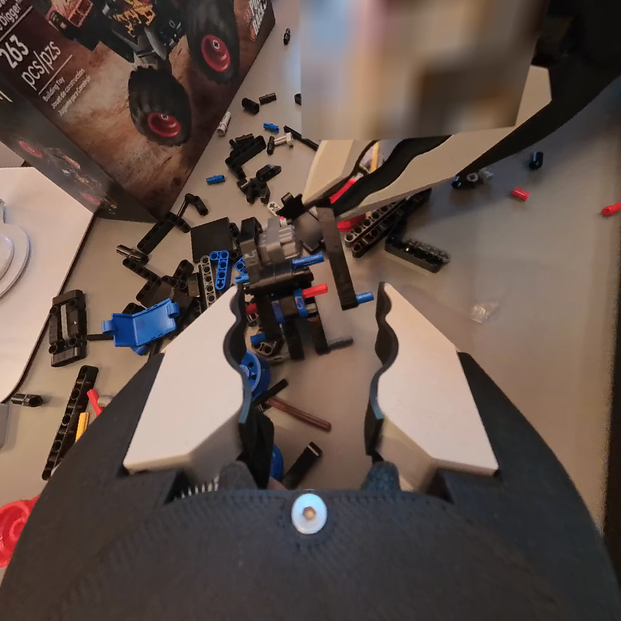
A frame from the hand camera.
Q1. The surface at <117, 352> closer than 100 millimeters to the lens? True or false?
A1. false

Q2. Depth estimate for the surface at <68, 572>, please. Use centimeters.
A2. Maybe 4.5 centimeters.

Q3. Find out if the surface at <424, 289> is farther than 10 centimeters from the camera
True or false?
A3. true

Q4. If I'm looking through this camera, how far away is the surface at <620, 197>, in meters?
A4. 0.180 meters, roughly.

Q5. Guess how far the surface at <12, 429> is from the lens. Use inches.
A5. 7.9 inches or so.

